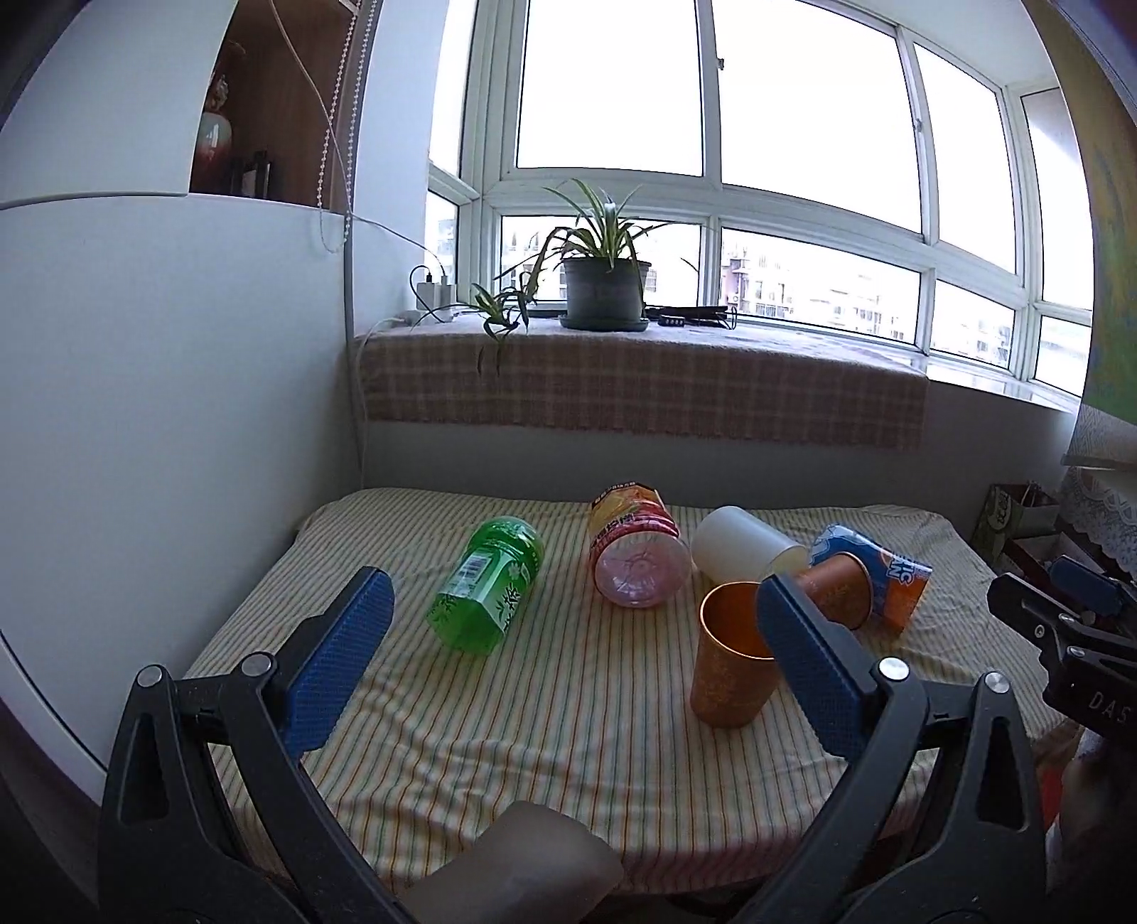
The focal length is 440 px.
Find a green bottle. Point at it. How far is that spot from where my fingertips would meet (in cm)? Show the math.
Where the fingertips would meet: at (570, 565), depth ≈ 13.1 cm
Green bottle: at (475, 604), depth ≈ 28.2 cm
Ahead = object depth - fingertip depth = 28.2 - 13.1 = 15.1 cm
Right of the fingertips ≈ -6.5 cm
Down from the fingertips ≈ 7.0 cm
Total distance = √(ahead² + right² + down²) = √(15.1² + (-6.5)² + 7.0²) = 17.9 cm
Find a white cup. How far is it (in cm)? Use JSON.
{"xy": [732, 546], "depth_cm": 35.0}
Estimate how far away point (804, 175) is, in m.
1.10
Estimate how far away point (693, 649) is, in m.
0.31
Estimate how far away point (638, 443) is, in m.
0.62
